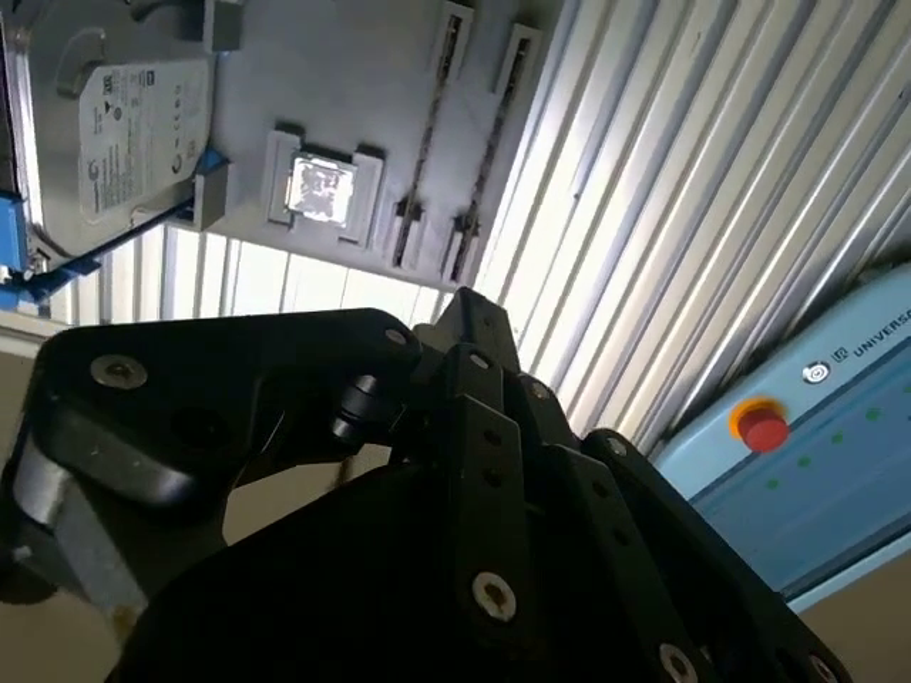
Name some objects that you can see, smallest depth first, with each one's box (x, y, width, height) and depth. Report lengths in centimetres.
1. silver hard drive: [0, 0, 215, 273], 21.6 cm
2. silver computer chip: [286, 154, 71, 74], 32.3 cm

